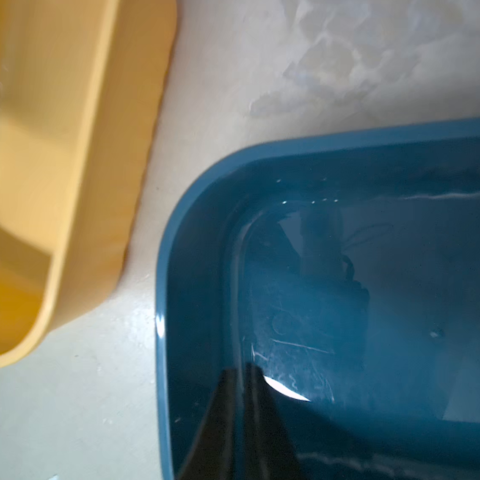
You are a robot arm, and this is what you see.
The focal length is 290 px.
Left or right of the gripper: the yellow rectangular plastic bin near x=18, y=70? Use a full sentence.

The side of the gripper that the yellow rectangular plastic bin near x=18, y=70 is on is the left.

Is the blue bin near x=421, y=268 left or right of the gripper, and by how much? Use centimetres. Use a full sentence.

With respect to the gripper tips, the lateral displacement of the blue bin near x=421, y=268 is 9.2 centimetres right.

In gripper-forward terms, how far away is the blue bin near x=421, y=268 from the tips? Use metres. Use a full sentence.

The forward distance from the fingertips along the gripper's pointing direction to the blue bin near x=421, y=268 is 0.061 metres.

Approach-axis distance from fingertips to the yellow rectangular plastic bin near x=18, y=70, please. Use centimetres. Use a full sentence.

In the pointing direction, the distance still to close between the jaws and the yellow rectangular plastic bin near x=18, y=70 is 17.9 centimetres.

